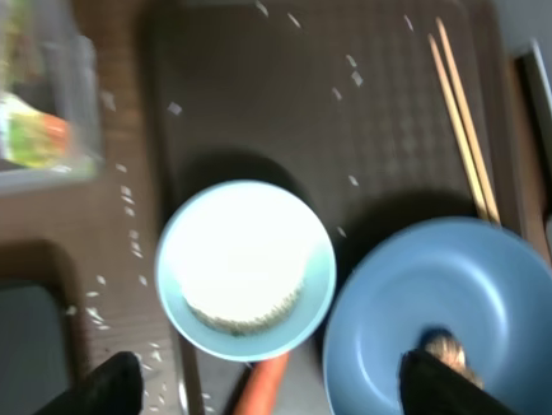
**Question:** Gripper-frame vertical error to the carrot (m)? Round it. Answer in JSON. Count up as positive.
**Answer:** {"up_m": -0.18}

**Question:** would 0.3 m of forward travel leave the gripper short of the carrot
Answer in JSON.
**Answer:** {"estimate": false}

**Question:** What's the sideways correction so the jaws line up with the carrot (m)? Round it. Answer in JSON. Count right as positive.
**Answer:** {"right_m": -0.01}

